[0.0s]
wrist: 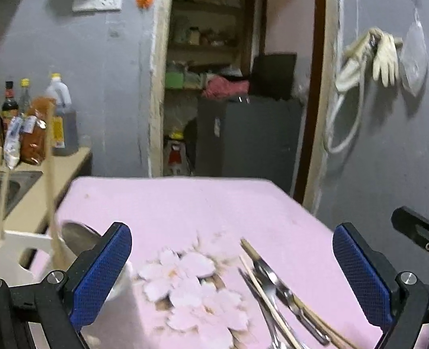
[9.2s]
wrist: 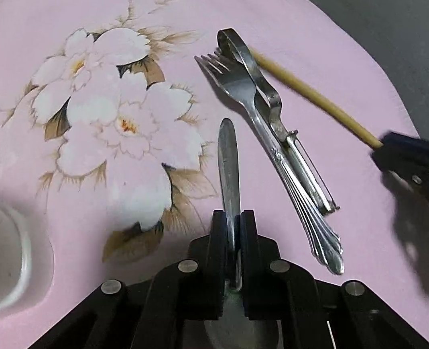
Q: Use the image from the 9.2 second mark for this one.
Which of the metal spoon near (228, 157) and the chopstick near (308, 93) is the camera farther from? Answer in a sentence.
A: For the metal spoon near (228, 157) versus the chopstick near (308, 93), the deeper object is the chopstick.
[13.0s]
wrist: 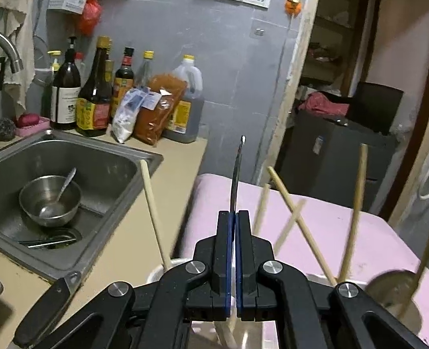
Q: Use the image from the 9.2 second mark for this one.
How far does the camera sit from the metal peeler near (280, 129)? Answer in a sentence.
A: The z-distance from the camera to the metal peeler near (280, 129) is 15 cm.
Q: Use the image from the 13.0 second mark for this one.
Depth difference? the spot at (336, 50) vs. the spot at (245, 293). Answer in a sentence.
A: Depth-wise, the spot at (336, 50) exceeds the spot at (245, 293) by 168 cm.
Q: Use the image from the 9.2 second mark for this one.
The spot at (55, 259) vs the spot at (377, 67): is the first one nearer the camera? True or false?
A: True.
